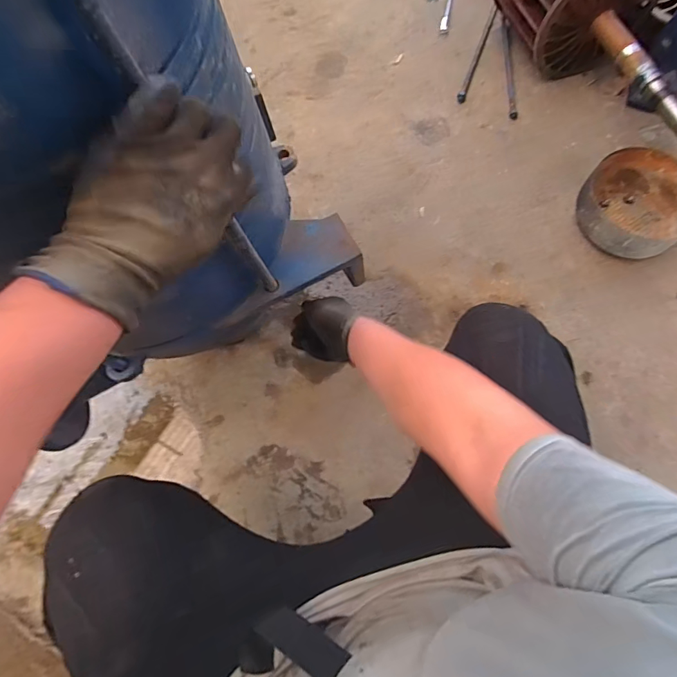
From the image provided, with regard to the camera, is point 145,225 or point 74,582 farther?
point 74,582

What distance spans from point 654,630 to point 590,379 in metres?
0.85

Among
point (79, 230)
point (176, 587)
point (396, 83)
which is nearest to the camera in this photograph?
point (79, 230)

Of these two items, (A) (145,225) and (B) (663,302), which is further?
(B) (663,302)

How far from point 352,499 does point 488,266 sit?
600 mm

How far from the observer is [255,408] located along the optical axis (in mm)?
978

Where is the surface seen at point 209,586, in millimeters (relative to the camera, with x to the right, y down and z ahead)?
(-133, 259, 507)

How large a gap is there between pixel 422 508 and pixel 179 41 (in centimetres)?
55.6

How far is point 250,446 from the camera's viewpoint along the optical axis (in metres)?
0.96

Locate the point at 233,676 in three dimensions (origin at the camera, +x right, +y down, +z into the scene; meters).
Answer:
(-0.099, 0.329, 0.477)

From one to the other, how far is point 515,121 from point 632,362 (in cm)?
70.1

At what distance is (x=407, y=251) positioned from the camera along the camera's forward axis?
104.2 cm

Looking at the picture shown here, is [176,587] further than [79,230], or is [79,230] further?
[176,587]

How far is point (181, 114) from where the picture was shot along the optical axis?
286mm

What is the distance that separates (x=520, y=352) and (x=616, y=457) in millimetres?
609

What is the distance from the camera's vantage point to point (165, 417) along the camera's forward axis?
99.3 cm

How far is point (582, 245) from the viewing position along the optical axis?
991 millimetres

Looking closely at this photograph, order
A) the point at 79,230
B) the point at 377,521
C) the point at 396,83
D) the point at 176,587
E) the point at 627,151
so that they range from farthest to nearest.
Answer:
the point at 396,83, the point at 627,151, the point at 377,521, the point at 176,587, the point at 79,230

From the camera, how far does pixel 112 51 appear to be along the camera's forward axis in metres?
0.25

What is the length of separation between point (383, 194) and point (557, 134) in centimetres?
52.3

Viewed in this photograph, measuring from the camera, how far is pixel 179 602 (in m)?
0.50

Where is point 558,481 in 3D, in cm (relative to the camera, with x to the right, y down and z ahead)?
(16.3, 10.3, 31.4)

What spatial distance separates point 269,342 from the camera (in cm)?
101.0
